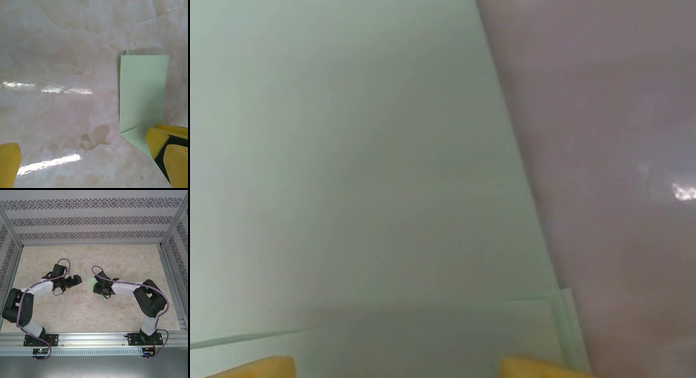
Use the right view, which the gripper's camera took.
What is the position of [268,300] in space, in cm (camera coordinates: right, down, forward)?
(-3.8, 2.4, 10.2)

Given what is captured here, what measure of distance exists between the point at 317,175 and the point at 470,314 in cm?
4.1

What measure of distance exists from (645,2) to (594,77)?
1.4 cm

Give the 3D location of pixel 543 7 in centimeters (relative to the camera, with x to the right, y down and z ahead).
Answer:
(1.7, -3.2, 8.7)

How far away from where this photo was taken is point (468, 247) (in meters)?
0.092

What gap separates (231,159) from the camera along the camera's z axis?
0.101m

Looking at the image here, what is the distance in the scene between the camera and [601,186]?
0.087 meters

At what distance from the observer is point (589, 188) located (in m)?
0.087

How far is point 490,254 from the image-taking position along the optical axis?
0.092 meters

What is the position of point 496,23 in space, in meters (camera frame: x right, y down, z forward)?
(0.009, -0.030, 0.088)

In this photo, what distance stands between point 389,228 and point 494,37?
41 millimetres

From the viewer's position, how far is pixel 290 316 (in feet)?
0.331

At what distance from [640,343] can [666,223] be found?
0.022 m

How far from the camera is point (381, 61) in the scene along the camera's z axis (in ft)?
0.305

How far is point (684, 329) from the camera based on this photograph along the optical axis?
0.283ft

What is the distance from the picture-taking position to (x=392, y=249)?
0.312 ft
